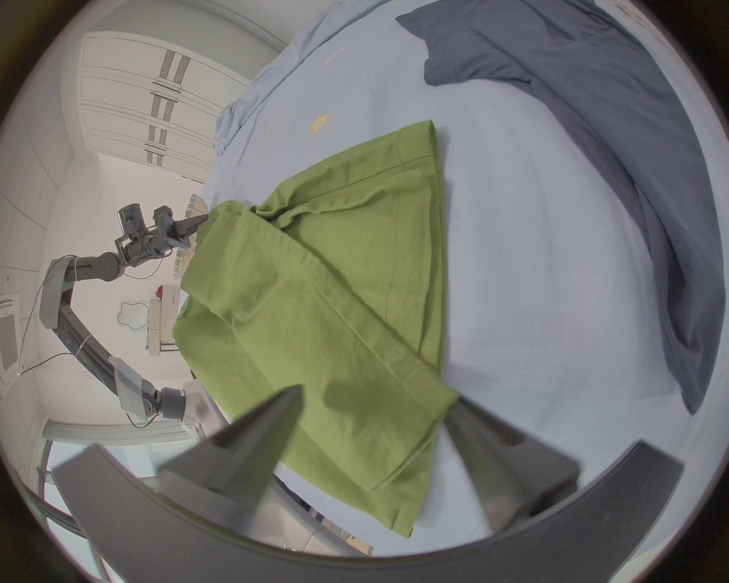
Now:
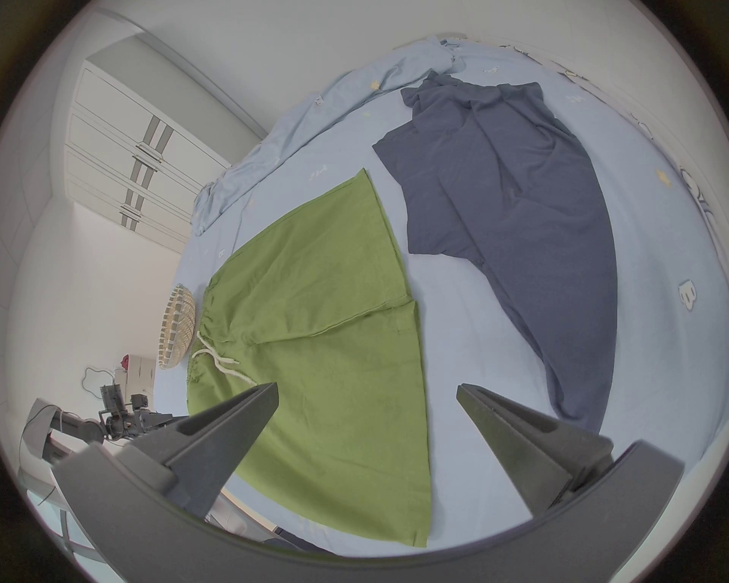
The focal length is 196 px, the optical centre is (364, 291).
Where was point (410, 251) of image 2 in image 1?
[428, 81]
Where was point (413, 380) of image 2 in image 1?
[414, 228]
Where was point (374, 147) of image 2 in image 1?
[397, 19]
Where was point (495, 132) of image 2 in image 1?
out of view
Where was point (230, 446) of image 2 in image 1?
on the gripper
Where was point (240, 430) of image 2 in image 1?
on the gripper
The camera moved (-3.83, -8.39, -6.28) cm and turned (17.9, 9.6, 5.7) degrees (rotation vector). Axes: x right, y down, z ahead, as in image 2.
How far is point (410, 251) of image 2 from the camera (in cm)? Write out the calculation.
In image 1: (428, 81)
Lens distortion: too large to triangulate
Depth by eye ≈ 21.7 cm
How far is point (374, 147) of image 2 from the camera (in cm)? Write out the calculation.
In image 1: (397, 19)
Lens distortion: too large to triangulate
Depth by eye ≈ 32.3 cm
